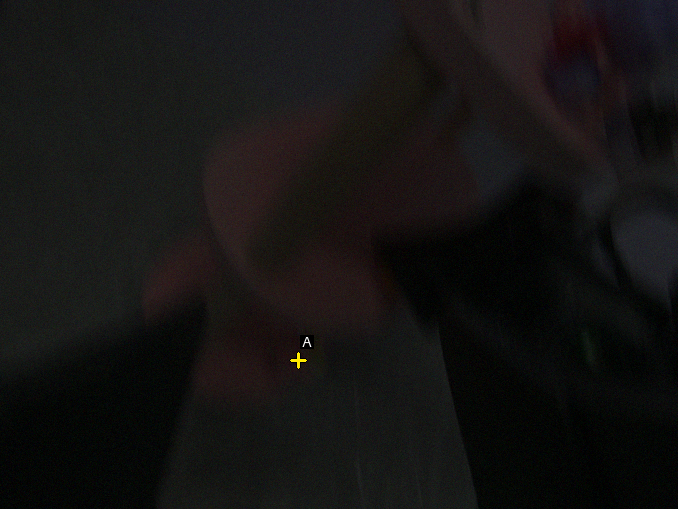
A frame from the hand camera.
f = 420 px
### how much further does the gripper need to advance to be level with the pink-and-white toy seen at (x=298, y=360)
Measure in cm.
8 cm forward.

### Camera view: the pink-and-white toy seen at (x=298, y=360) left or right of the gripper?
My answer: left.

